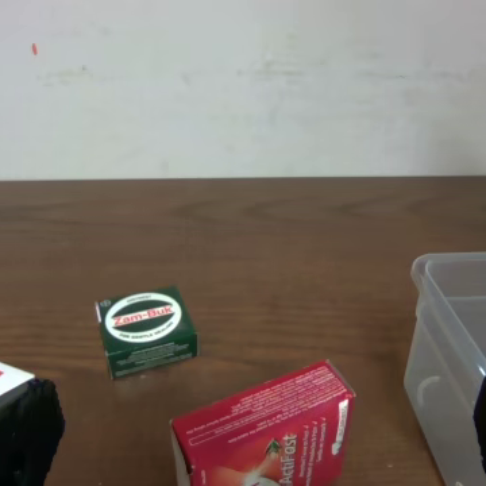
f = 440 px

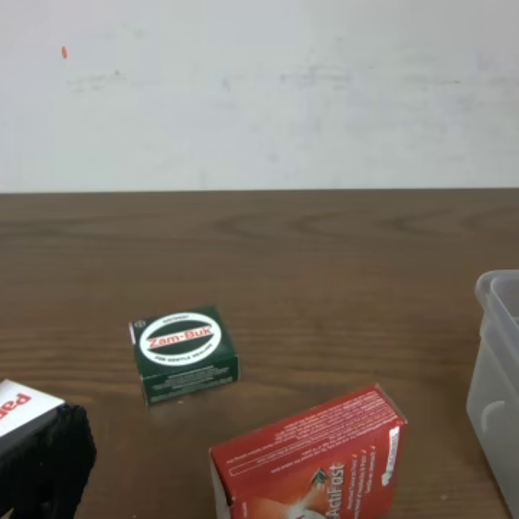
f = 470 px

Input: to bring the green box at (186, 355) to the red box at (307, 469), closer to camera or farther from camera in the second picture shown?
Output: Closer.
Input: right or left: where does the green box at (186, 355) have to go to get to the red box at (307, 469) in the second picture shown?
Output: Right.
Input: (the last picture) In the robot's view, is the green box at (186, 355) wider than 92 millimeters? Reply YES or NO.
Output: NO.
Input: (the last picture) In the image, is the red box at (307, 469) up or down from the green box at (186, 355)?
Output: Down.
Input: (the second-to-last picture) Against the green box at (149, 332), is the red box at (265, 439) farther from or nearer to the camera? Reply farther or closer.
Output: Closer.
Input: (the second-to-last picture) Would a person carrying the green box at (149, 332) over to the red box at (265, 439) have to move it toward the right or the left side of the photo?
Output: Right.
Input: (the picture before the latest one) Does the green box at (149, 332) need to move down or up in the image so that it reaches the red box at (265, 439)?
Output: Down.
